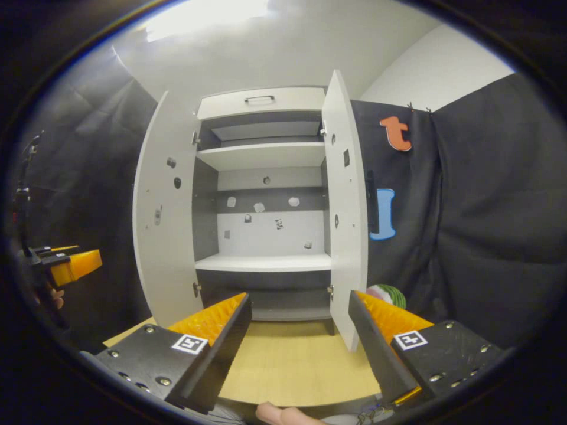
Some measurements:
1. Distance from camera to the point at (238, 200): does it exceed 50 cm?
yes
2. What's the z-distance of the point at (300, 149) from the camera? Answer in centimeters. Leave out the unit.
63.8
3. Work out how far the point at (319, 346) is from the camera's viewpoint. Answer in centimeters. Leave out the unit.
50.0
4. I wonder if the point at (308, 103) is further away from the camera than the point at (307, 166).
no
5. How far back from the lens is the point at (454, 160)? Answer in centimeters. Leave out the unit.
69.8
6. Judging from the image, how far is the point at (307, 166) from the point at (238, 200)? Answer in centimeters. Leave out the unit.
37.2
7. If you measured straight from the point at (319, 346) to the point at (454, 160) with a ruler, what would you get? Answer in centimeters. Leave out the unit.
122.7
